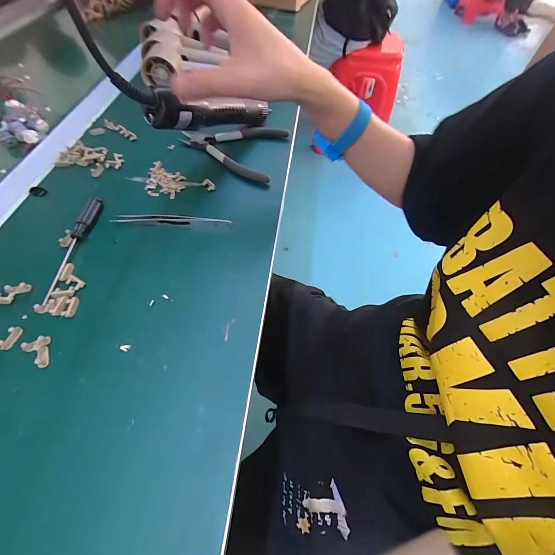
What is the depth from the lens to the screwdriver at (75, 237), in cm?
28.6
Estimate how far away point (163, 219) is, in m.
0.306
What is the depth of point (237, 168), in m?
0.383
